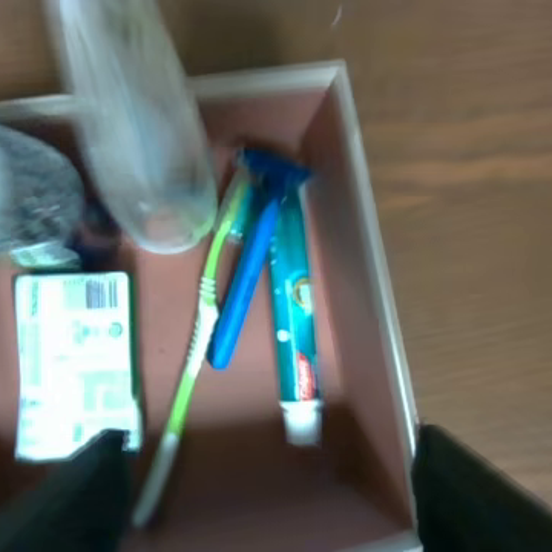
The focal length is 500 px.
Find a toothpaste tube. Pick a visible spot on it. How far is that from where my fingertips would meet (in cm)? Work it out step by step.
Where the fingertips would meet: pixel (253, 453), depth ~ 9.5 cm
Toothpaste tube: pixel (289, 246), depth ~ 25.8 cm
Ahead = object depth - fingertip depth = 25.8 - 9.5 = 16.3 cm
Right of the fingertips ~ 1.7 cm
Down from the fingertips ~ -5.0 cm
Straight-line distance = sqrt(ahead**2 + right**2 + down**2) = sqrt(16.3**2 + 1.7**2 + (-5.0)**2) = 17.1 cm
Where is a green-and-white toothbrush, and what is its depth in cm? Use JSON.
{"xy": [233, 213], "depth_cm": 26.4}
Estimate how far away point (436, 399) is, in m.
0.28
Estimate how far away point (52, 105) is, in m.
0.18
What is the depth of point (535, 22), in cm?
30.6
